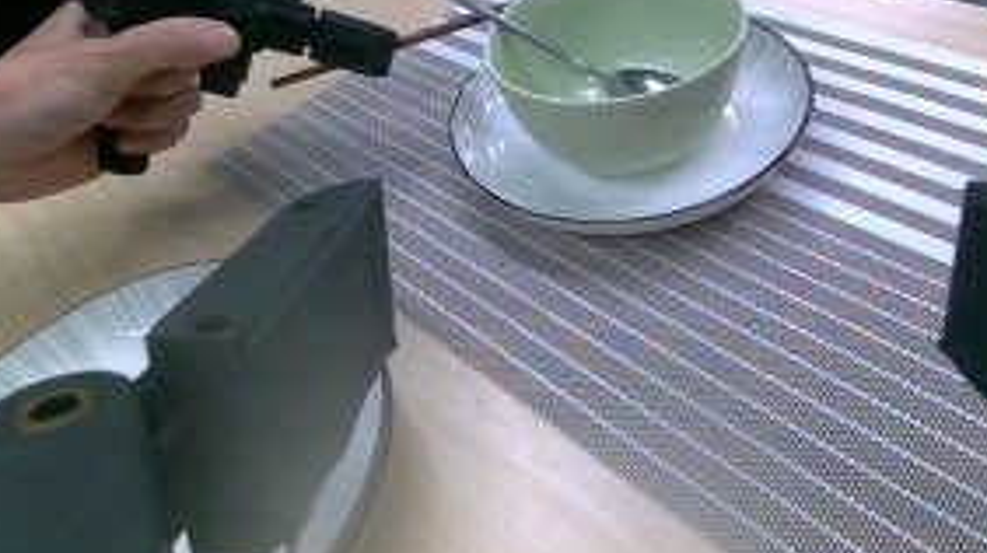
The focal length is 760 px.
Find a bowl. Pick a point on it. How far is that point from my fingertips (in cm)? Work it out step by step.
Where the fingertips would meet: at (661, 216), depth ≈ 11.2 cm
Bowl: at (642, 12), depth ≈ 40.1 cm
Forward = object depth − fingertip depth = 40.1 − 11.2 = 28.9 cm
Right of the fingertips ≈ 1.3 cm
Down from the fingertips ≈ -9.1 cm
Straight-line distance = √(forward² + right² + down²) = √(28.9² + 1.3² + (-9.1)²) = 30.3 cm
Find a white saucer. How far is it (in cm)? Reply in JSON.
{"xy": [558, 187], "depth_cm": 37.2}
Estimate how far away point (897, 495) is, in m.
0.247
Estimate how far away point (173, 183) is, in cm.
43.3
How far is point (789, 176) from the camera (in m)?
0.366
